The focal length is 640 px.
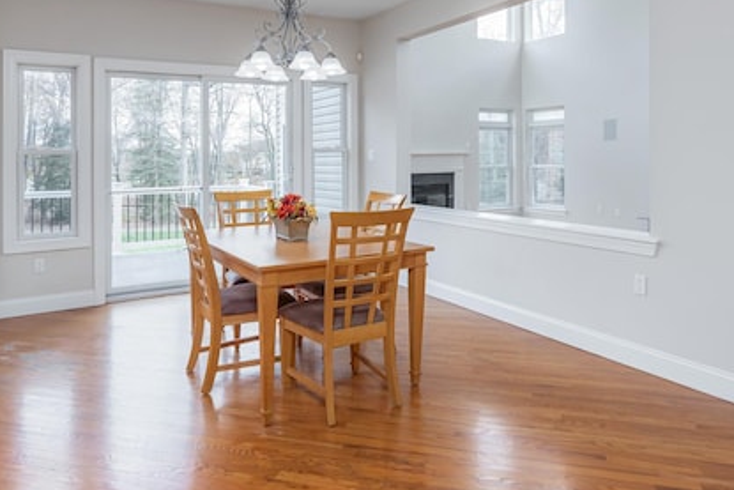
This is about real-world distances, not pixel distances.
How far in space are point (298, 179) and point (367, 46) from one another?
5.15ft

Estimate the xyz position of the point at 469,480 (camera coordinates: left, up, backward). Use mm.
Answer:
(-403, -918, -2535)

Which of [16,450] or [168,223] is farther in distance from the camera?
[168,223]

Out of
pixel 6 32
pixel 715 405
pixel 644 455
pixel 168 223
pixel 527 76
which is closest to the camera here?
pixel 644 455

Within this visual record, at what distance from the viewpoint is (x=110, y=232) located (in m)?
5.71

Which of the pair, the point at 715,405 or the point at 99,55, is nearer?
the point at 715,405

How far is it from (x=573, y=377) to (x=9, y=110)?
4660mm

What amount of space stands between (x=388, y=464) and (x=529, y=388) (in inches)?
46.6

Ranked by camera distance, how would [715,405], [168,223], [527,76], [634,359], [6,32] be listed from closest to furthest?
[715,405]
[634,359]
[6,32]
[168,223]
[527,76]

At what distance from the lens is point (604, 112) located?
8436 mm

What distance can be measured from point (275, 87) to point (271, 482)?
15.2 feet

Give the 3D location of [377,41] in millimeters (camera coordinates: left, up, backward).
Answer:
(-110, 2065, -6394)

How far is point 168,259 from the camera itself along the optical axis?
614 centimetres

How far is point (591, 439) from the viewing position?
2880 mm

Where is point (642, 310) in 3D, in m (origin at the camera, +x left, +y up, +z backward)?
(-1.64, -0.39, -3.78)

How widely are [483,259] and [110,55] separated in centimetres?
363

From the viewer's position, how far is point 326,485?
8.24ft

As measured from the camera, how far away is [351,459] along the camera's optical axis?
2730mm

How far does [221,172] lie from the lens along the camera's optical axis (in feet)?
20.2

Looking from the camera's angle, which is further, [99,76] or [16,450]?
[99,76]

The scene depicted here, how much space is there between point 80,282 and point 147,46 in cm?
215

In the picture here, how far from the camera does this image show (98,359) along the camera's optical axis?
4114mm

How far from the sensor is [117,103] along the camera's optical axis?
5.68 meters
